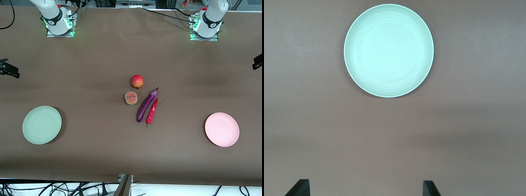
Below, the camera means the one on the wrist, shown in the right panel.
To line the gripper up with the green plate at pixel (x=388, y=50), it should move 35 mm right and 185 mm up.
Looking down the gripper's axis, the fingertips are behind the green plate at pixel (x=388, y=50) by 361 mm.
